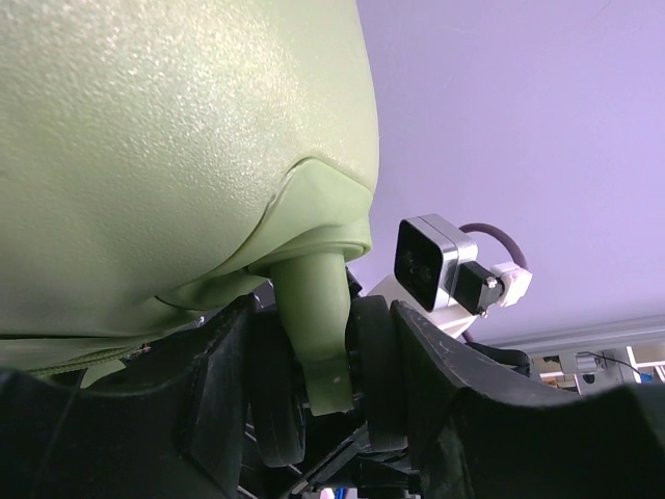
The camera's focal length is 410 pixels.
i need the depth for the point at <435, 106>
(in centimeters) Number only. 49.4
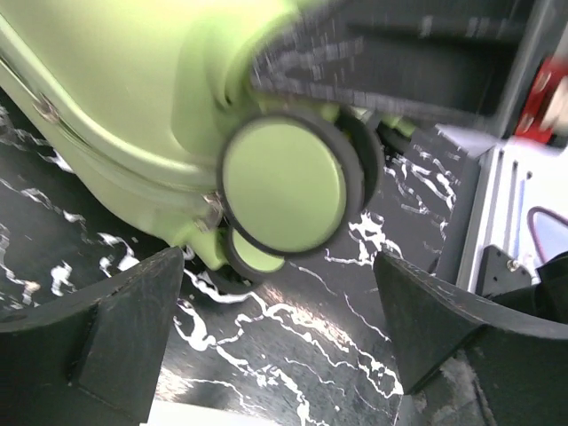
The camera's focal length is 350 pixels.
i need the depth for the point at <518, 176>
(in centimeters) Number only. 54.6
